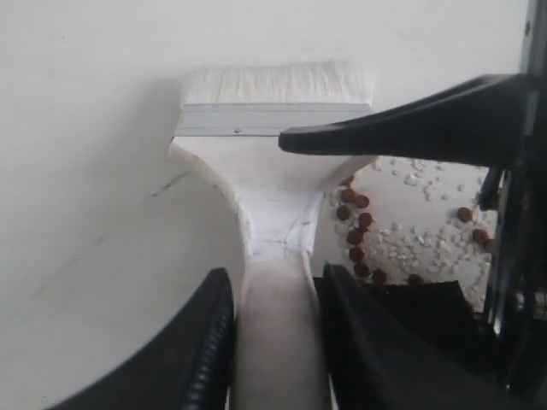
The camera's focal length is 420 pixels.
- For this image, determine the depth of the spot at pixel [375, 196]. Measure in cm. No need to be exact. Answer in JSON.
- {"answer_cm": 23}
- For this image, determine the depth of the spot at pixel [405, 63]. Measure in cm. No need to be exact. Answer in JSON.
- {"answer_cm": 24}
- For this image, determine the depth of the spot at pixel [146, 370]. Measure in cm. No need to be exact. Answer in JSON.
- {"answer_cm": 7}
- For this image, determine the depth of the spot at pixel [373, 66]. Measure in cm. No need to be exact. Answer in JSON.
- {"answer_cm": 24}
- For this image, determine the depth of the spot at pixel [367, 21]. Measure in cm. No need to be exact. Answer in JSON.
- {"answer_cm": 25}
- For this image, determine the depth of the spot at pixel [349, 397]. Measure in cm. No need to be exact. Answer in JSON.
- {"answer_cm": 9}
